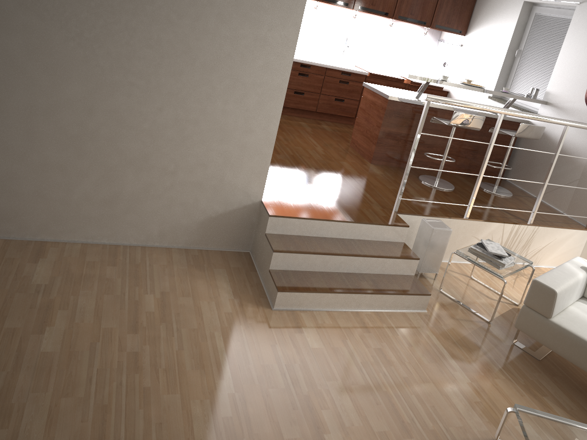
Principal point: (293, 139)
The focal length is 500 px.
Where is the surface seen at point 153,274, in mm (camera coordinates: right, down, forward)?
(-958, 923, 3431)

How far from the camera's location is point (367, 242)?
3.98 metres

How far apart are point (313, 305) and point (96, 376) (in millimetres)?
1469

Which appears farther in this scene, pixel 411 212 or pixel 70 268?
pixel 411 212

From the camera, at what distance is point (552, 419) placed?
8.42 ft

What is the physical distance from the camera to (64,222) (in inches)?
139

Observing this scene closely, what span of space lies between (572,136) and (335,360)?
3.93 metres

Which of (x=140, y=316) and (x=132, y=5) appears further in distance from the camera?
(x=132, y=5)

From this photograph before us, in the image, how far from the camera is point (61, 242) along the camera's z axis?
3552mm

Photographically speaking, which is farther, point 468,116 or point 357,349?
point 468,116

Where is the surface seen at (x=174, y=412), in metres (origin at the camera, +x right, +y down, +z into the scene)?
(-0.57, 1.30, 2.39)

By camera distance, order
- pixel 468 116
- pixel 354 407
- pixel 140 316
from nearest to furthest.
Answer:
pixel 354 407
pixel 140 316
pixel 468 116

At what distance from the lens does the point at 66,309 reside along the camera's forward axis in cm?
291

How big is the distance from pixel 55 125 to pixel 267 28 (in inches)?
61.5

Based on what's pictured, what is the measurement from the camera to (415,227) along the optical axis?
14.6 ft

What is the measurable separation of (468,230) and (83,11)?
367cm

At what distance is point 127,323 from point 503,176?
16.0ft

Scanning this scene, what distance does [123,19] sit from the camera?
3218 mm

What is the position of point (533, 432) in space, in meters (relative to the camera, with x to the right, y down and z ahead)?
(1.17, 1.43, 2.44)

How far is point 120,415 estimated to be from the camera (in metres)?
2.31

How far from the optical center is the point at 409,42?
7.84 metres

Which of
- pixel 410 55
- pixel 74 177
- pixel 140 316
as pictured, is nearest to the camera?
pixel 140 316

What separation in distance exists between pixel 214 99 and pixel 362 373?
6.60 feet
